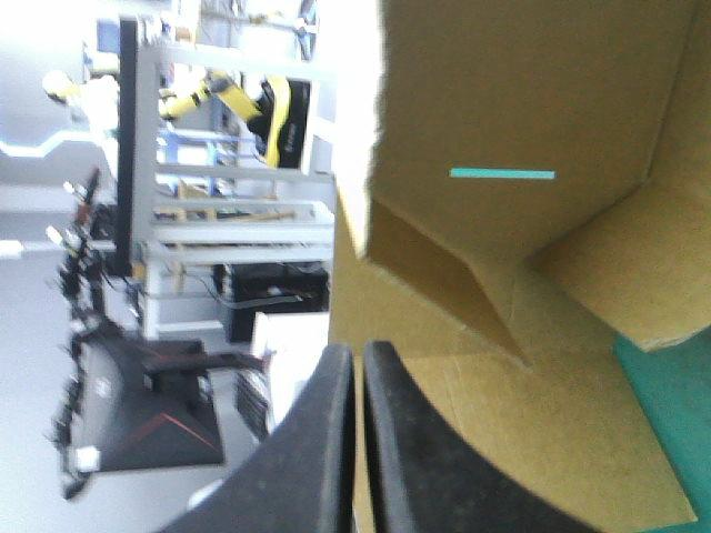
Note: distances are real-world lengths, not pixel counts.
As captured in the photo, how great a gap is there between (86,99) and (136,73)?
107.8cm

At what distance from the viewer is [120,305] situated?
2.472m

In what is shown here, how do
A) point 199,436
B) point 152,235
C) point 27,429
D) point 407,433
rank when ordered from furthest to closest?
point 27,429
point 152,235
point 199,436
point 407,433

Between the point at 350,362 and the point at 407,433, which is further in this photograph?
the point at 350,362

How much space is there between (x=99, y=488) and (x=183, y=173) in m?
1.534

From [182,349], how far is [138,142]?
0.713 meters

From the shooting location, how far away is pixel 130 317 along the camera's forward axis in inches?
97.55

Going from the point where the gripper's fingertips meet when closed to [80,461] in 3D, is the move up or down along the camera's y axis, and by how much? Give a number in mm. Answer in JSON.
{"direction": "down", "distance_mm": 527}

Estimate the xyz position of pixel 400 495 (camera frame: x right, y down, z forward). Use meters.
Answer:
(0.006, 0.030, 0.065)

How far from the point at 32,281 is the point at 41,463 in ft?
5.435

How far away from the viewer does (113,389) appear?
1666 millimetres

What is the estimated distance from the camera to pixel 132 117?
1640 millimetres

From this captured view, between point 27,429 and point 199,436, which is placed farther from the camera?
point 27,429

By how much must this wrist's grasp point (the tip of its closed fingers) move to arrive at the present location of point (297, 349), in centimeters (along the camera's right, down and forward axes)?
(-16.7, 30.6, 156.0)

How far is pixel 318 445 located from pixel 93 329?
215.4cm

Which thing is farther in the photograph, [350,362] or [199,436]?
[199,436]

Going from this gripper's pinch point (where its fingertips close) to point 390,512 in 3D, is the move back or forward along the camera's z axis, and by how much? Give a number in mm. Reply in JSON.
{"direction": "back", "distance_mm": 56}

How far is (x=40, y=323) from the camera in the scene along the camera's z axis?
136.78 inches

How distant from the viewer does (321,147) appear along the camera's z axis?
103.62 inches

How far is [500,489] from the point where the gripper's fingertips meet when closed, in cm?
5.6

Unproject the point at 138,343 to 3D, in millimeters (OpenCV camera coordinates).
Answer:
(-740, 364, 1920)

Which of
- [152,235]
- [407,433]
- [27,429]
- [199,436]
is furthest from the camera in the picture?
[27,429]

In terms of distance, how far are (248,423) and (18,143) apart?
4394 mm

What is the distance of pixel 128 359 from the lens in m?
1.806

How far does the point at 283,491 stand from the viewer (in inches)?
2.63

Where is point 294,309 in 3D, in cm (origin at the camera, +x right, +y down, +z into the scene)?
(-23.1, 28.8, 224.8)

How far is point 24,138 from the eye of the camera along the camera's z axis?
16.543 feet
